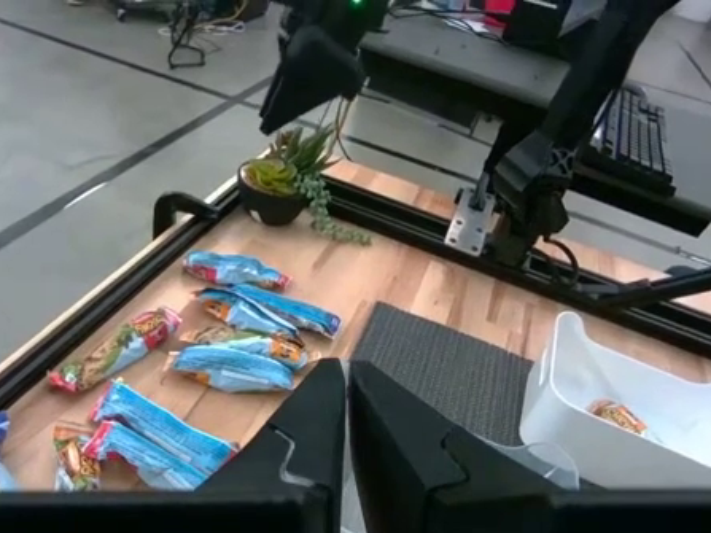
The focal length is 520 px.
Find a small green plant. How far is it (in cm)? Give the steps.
Position in the image: (271, 174)
Opposite edges: (245, 176), (296, 176)
Size in pixels = 296 - 245 = 51 px
Actual size ≈ 6.5 cm
Depth = focal length * actual size / size in pixels = 520 * 6.5 / 51 = 66.3 cm
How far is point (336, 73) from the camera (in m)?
0.391
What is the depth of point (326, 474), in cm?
6.1
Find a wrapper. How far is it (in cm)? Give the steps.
Position in the image: (151, 326)
Opposite edges: (61, 387), (174, 314)
Size in pixels = sqrt((174 - 61)^2 + (387 - 314)^2) = 135 px
Actual size ≈ 12.5 cm
Depth = focal length * actual size / size in pixels = 520 * 12.5 / 135 = 48.1 cm
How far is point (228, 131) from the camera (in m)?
2.754
